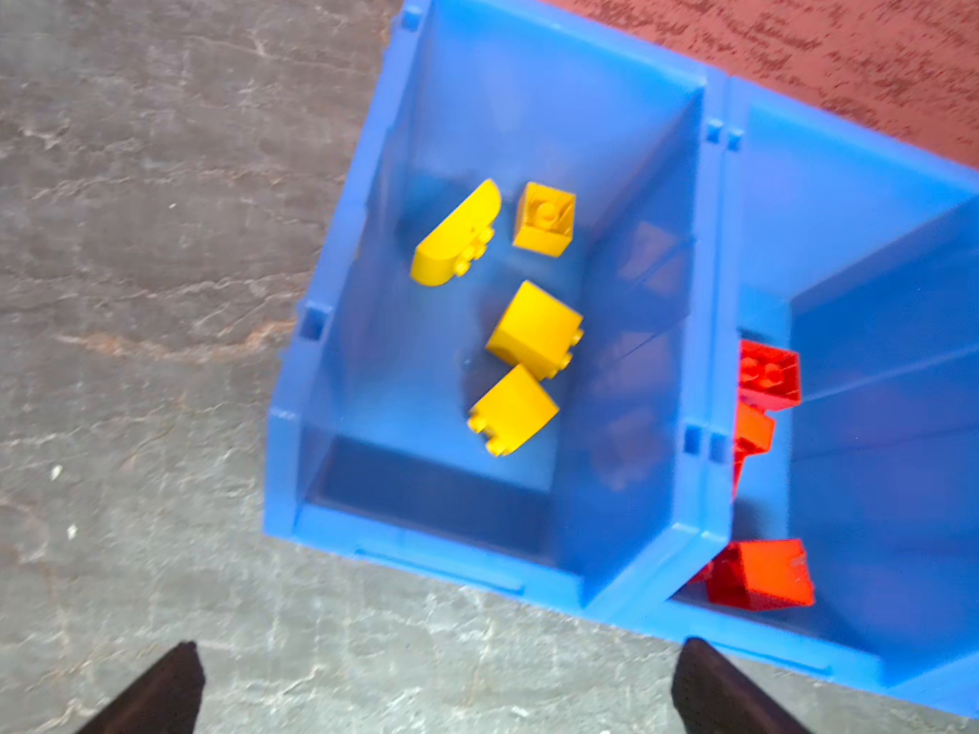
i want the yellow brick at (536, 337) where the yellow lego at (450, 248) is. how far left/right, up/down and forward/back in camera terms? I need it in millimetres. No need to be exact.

left by 47 / up by 47 / forward by 3

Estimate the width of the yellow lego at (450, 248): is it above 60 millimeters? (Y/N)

N

